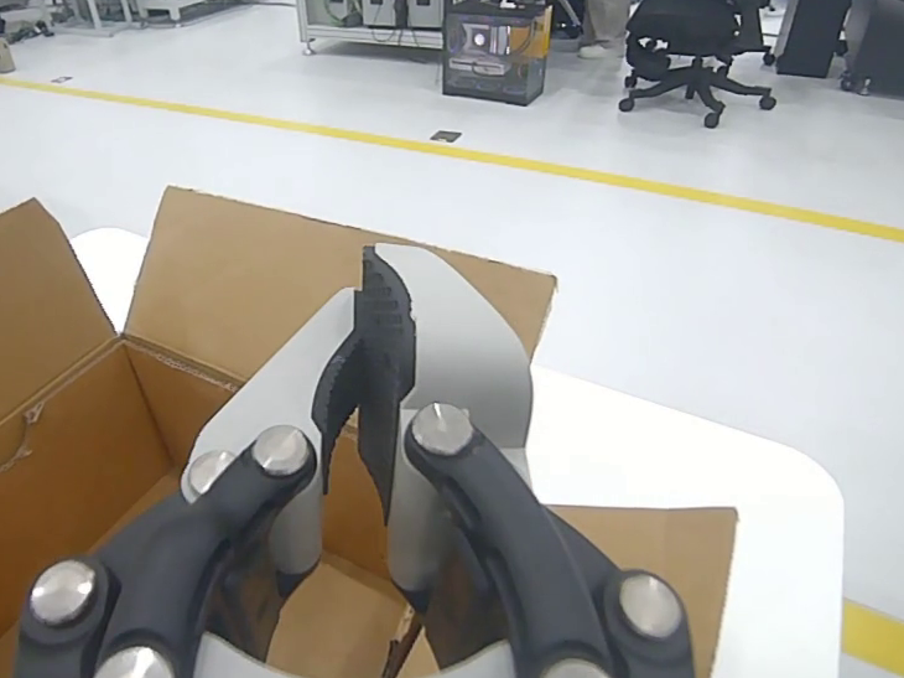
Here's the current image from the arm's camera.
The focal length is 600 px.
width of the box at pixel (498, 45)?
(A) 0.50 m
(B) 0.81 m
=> A
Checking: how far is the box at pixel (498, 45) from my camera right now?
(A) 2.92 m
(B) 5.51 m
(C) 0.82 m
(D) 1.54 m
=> A
